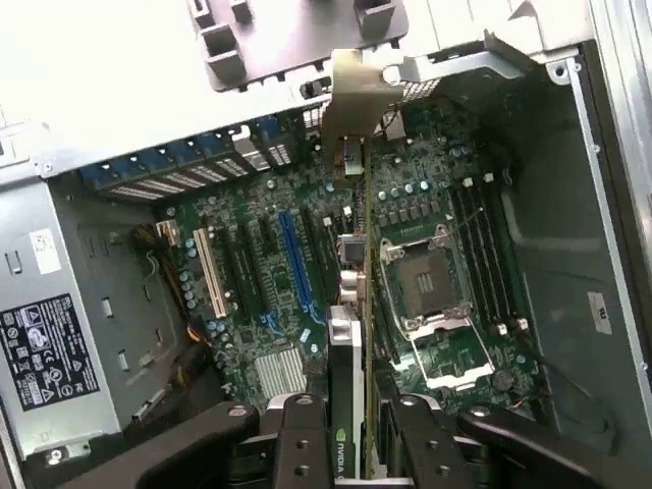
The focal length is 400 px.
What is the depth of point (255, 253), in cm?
38.8
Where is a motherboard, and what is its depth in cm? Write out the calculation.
Position in the image: (257, 250)
Edges: (183, 297), (511, 247)
Size in pixels = √((511 - 183)² + (297 - 247)²) = 332 px
True size ≈ 31.9 cm
Depth = focal length · true size / size in pixels = 400 · 31.9 / 332 = 38.4 cm
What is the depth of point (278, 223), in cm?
38.7
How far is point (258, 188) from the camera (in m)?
0.39
